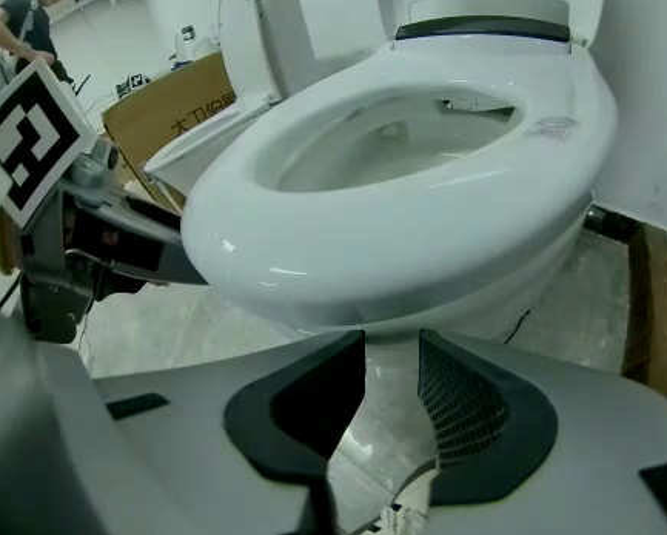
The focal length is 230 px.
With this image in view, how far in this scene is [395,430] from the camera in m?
0.402

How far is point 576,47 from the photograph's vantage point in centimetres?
10.9

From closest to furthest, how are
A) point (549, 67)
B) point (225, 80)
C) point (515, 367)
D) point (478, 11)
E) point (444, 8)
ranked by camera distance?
point (515, 367) → point (549, 67) → point (478, 11) → point (444, 8) → point (225, 80)

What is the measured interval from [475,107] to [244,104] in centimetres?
73.1

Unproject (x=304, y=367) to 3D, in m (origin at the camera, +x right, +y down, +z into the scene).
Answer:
(-0.011, 0.034, 0.082)

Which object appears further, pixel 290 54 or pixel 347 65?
pixel 347 65

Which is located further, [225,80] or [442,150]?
[225,80]

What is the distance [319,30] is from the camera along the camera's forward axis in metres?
0.594

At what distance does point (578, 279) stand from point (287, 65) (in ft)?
3.212

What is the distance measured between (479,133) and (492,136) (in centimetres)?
2.3

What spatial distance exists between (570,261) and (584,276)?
0.183ft

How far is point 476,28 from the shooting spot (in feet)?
0.591

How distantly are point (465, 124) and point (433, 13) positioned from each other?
25.1cm

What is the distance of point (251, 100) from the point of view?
621mm

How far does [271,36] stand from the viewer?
1.446 ft

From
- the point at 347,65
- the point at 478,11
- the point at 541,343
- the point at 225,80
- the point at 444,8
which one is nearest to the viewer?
the point at 478,11

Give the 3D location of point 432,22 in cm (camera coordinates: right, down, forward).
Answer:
(14.2, -40.1, 22.6)

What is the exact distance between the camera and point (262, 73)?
1.723ft

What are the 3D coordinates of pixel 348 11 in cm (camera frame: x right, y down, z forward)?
(-0.4, -79.1, 46.6)

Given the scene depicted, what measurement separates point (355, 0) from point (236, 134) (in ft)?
1.812

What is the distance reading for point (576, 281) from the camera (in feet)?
1.255

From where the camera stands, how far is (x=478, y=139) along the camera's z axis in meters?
0.305
